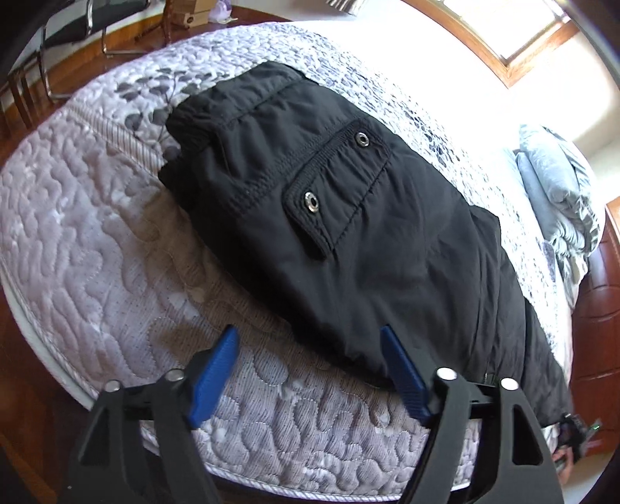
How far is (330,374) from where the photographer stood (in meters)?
0.156

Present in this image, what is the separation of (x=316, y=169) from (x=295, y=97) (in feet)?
0.210

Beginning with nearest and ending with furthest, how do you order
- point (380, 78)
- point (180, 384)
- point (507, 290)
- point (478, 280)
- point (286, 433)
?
point (180, 384) < point (286, 433) < point (478, 280) < point (507, 290) < point (380, 78)

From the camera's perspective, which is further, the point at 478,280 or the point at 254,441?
the point at 478,280

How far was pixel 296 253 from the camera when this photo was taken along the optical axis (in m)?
0.119

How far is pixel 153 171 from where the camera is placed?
0.142 m

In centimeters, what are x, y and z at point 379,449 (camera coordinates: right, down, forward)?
(5.7, 15.2, 14.5)

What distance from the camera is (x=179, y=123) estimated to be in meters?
0.100

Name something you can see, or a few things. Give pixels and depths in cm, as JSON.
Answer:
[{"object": "flapped pocket", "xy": [337, 186], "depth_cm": 14.6}]

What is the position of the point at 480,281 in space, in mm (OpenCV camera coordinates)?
(168, 18, 189)

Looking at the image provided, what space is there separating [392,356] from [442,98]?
1047 millimetres

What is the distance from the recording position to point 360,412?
0.503 ft

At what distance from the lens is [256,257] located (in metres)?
0.110

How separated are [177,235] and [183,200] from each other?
24mm

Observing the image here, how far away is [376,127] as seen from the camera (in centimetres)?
17.6

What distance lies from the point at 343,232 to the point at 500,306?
24.9 centimetres

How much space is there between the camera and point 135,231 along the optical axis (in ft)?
0.415

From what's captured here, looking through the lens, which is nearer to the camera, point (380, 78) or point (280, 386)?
point (280, 386)
